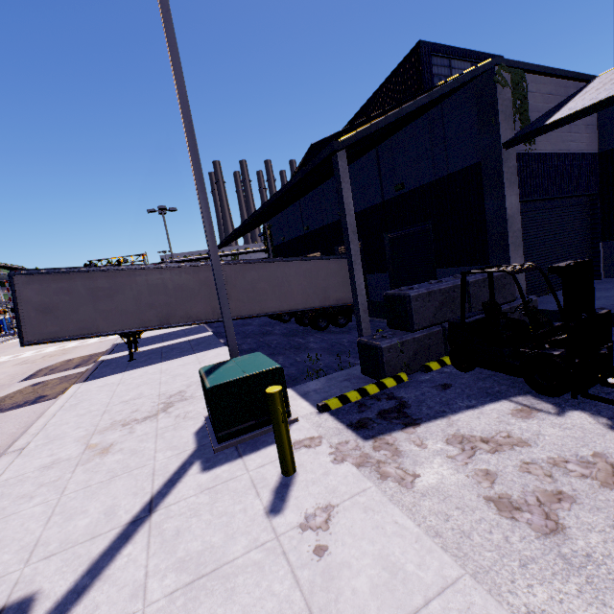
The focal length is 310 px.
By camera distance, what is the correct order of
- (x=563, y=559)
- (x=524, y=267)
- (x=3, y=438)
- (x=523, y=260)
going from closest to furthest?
1. (x=563, y=559)
2. (x=524, y=267)
3. (x=3, y=438)
4. (x=523, y=260)

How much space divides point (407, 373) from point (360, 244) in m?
11.7

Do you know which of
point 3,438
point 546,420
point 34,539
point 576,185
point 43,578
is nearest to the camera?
point 43,578

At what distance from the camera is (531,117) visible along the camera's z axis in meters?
10.3

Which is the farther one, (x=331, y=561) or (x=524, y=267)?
(x=524, y=267)

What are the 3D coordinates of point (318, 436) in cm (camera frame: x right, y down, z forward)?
(19, 208, 495)

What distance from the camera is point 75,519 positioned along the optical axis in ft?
13.0

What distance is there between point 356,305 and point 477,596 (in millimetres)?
6008

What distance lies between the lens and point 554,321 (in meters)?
9.29

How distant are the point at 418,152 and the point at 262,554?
13.8 m

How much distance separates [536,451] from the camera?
4.00 m

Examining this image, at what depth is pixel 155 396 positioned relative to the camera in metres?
8.09

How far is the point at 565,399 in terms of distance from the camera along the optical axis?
5.08 metres

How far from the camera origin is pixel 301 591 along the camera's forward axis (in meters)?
2.61

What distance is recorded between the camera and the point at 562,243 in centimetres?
1172

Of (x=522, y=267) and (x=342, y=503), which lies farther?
(x=522, y=267)

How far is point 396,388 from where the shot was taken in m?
6.56

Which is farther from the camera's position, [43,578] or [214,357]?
[214,357]

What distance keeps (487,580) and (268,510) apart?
86.8 inches

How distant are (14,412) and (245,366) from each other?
9232mm

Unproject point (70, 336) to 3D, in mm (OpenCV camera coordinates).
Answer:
(-9268, 1147, 12031)

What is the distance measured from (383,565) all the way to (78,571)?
10.2 feet

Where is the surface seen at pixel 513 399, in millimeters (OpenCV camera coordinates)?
(3599, 1611, 5344)
